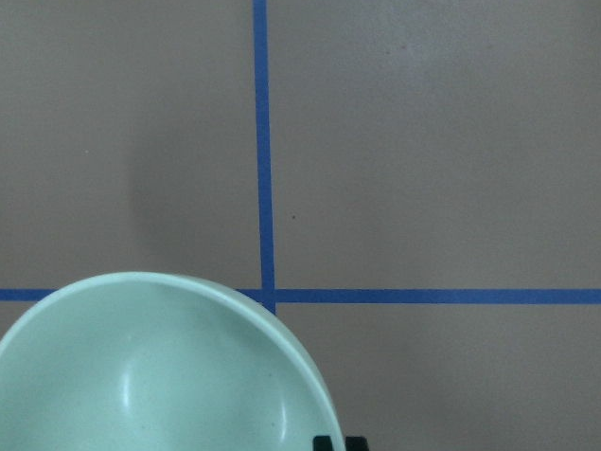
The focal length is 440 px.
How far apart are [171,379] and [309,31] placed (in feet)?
0.796

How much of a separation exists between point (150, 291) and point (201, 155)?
0.523ft

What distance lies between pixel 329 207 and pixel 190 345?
0.498ft

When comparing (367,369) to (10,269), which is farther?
(10,269)

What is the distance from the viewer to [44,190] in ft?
1.149

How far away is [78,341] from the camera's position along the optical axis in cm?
18.5

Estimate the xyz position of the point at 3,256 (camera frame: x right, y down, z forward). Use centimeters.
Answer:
(-24.5, 2.5, 36.0)

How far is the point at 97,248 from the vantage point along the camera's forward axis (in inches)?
13.58

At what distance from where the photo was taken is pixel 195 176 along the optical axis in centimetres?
32.8

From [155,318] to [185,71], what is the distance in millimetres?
205

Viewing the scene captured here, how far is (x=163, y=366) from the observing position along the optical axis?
0.196m

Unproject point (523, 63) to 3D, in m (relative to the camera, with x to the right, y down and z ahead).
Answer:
(0.147, -0.107, 0.285)

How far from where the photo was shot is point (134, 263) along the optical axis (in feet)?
1.116

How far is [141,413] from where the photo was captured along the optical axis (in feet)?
0.638

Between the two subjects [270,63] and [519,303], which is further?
[270,63]

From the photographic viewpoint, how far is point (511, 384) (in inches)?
11.69

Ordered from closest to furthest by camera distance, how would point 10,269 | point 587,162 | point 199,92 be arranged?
1. point 587,162
2. point 199,92
3. point 10,269

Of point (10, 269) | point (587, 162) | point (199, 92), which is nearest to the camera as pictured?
point (587, 162)

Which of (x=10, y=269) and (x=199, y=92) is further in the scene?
(x=10, y=269)

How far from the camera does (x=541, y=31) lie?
0.925 ft

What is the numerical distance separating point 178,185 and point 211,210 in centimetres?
3.3

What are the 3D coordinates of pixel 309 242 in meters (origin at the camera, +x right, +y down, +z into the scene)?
(0.006, 0.012, 0.316)

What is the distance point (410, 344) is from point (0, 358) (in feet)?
0.788
